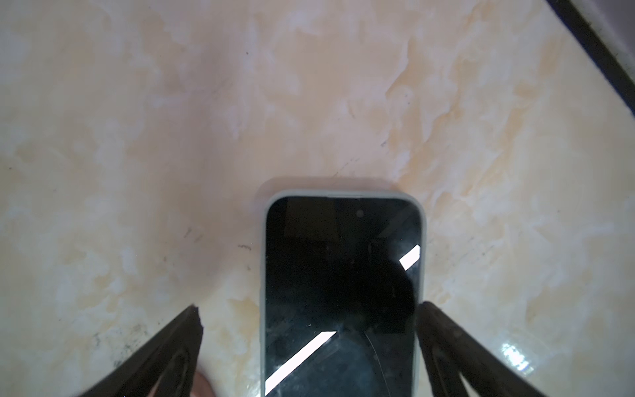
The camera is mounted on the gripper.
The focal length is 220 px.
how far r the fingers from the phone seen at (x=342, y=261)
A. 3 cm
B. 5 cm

A. 3 cm

